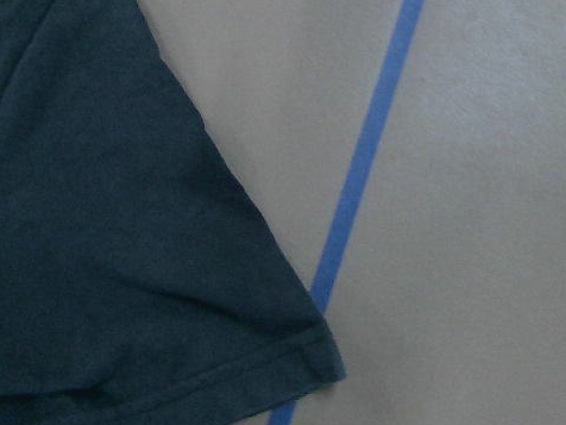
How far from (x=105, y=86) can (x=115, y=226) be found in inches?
2.84

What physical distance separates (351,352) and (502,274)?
7.8 centimetres

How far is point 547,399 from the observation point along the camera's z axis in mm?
239

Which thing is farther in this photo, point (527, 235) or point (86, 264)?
point (86, 264)

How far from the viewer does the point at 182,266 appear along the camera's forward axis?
26.4 cm

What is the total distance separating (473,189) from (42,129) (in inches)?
8.49

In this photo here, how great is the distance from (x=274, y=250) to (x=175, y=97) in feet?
0.30

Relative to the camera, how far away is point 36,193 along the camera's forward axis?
0.28m

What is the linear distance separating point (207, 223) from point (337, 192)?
2.52 inches

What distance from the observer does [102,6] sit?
28.5 cm

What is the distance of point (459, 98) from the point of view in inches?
10.22

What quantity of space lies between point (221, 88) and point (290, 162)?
0.05 m

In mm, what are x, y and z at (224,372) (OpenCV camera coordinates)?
(-27, 74, 257)

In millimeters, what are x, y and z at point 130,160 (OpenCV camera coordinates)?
(-76, -26, 276)

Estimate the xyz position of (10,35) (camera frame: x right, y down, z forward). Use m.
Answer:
(-0.142, -0.092, 0.289)

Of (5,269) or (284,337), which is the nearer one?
(284,337)

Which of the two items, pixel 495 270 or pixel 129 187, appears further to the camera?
pixel 129 187

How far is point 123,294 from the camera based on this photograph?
26.7 cm

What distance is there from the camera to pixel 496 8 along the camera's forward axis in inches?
10.32

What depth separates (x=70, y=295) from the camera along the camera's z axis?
0.886 ft

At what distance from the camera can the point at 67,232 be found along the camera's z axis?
27.5cm
